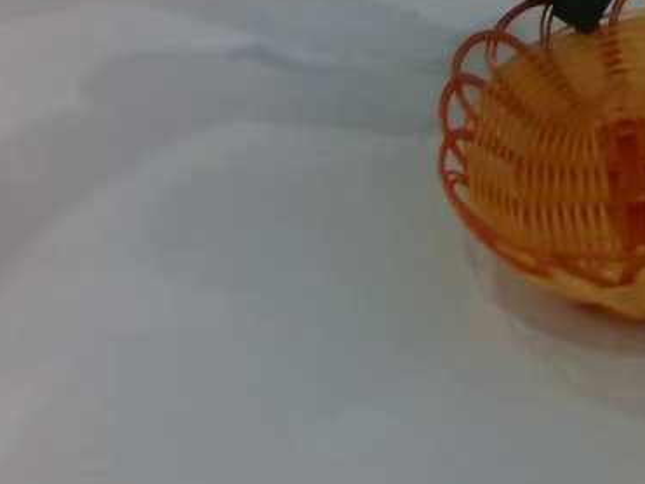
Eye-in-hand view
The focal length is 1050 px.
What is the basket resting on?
a pale whitish surface
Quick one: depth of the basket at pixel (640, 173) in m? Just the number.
0.366
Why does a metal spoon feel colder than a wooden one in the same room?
Metal conducts heat away from your hand faster than wood does.
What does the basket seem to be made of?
woven plastic or wicker strips
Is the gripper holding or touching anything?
No object can be seen held in a gripper, though a dark piece is at the basket's rim at the top edge.
